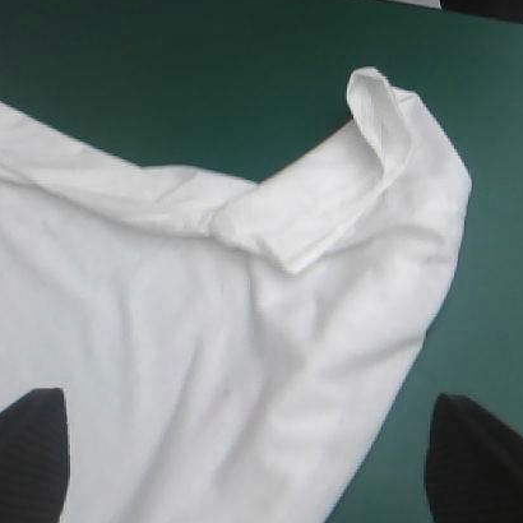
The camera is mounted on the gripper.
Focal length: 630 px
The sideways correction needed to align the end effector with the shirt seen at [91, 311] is 10.6 cm left.
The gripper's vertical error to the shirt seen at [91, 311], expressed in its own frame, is 10.6 cm down.
